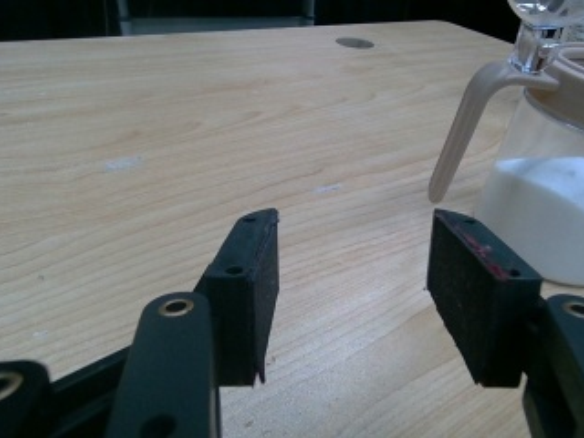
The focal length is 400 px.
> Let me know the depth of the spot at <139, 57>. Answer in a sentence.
The spot at <139, 57> sits about 15.7 inches away.
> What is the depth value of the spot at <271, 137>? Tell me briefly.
About 11.2 inches.
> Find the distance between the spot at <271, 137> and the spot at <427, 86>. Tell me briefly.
About 7.9 inches.
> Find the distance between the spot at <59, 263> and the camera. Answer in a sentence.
It's 7.1 inches away.
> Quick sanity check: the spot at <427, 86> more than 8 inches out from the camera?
yep
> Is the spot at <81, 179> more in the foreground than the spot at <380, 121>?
yep
